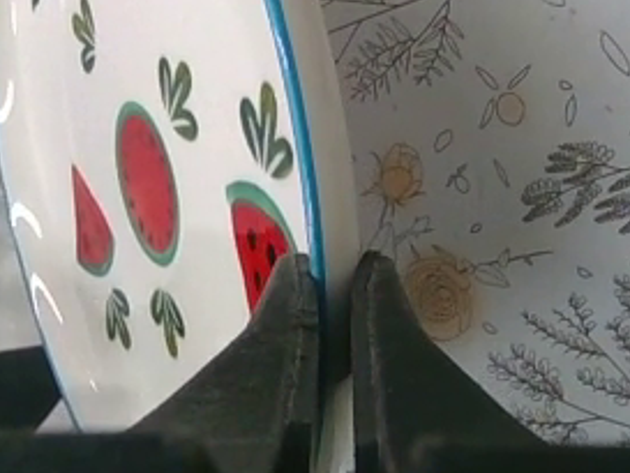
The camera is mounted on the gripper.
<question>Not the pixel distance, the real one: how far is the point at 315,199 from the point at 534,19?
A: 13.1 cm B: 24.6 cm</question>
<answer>A</answer>
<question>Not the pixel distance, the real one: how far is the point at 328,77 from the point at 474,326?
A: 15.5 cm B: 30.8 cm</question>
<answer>A</answer>
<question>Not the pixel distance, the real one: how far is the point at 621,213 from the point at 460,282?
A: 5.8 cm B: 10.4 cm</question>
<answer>A</answer>
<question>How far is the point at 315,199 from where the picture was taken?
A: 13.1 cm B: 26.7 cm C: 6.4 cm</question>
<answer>A</answer>
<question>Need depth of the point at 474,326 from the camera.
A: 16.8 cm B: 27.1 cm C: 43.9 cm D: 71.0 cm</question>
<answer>B</answer>
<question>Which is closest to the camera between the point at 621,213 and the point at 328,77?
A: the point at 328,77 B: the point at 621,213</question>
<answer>A</answer>
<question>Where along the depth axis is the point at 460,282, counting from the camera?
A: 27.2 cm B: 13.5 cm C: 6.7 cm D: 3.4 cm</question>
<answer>A</answer>
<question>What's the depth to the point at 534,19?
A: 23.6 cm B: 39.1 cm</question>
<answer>A</answer>
